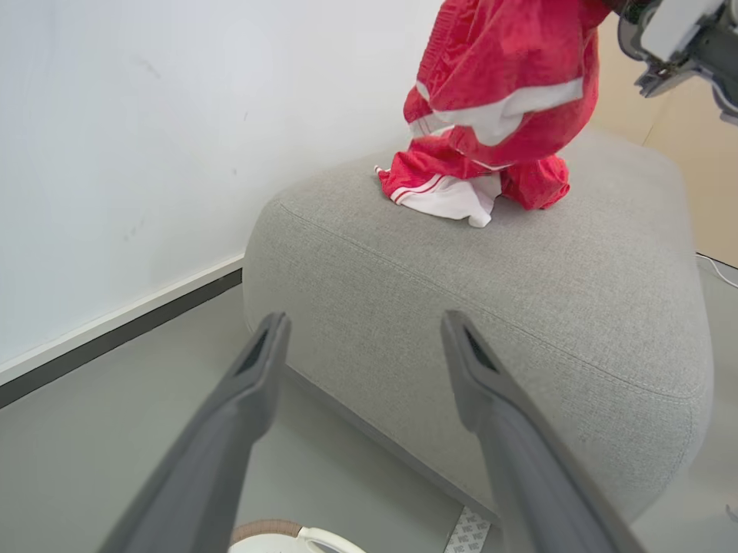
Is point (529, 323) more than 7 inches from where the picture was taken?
yes
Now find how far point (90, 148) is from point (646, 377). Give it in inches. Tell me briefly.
A straight line from point (646, 377) to point (90, 148) would be 27.1 inches long.
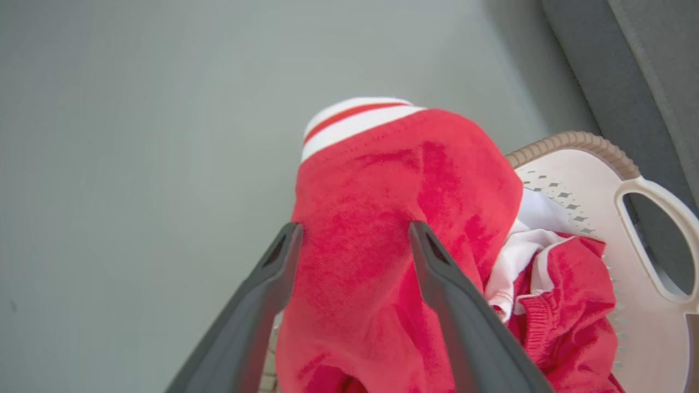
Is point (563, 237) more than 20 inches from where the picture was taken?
no
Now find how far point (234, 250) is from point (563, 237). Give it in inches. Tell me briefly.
A straight line from point (563, 237) to point (234, 250) would be 11.6 inches long.
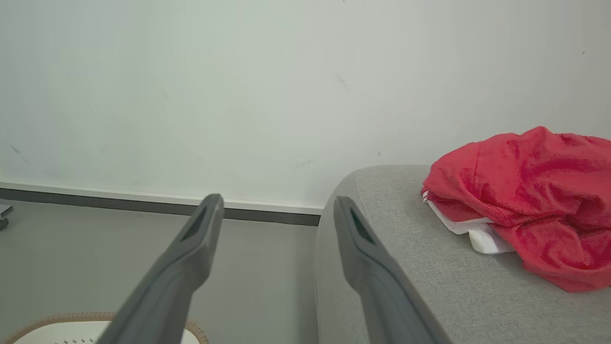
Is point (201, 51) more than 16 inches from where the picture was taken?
yes
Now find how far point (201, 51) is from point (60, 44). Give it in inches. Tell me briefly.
A straight line from point (60, 44) to point (201, 51) would be 13.4 inches long.
